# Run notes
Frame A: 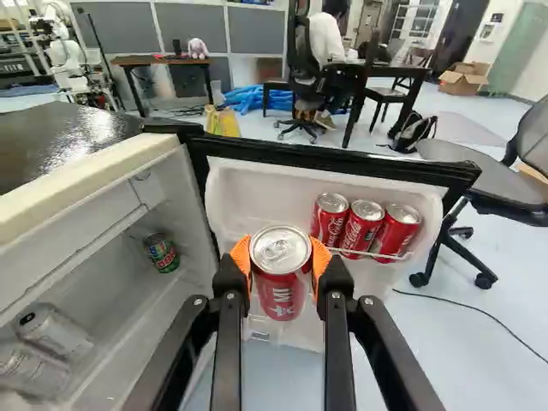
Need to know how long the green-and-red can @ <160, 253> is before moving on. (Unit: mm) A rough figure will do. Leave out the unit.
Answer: 116
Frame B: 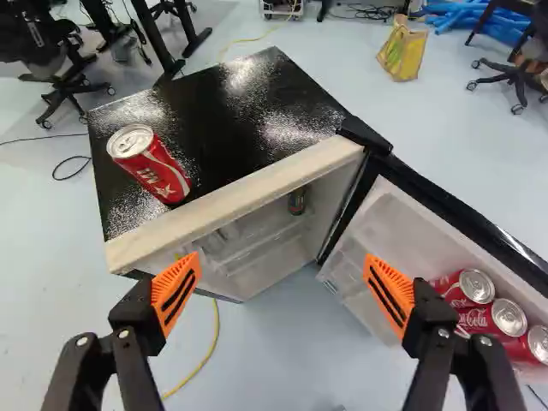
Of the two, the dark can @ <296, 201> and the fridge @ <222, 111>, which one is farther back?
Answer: dark can
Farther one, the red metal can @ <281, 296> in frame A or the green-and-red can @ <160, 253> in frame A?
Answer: green-and-red can
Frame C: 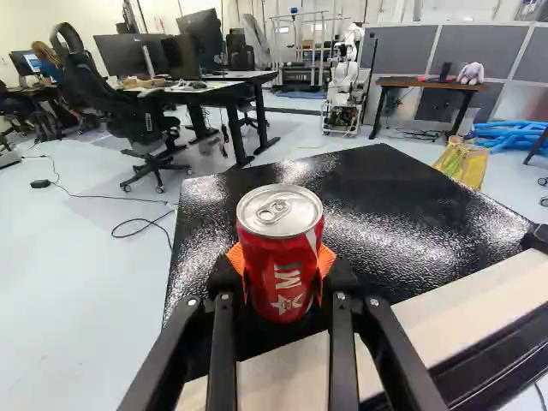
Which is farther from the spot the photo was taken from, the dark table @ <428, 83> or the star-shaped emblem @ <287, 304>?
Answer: dark table
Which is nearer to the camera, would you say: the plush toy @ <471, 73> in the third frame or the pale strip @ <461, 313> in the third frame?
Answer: pale strip
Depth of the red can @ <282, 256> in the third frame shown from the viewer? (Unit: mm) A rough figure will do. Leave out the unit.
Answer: 121
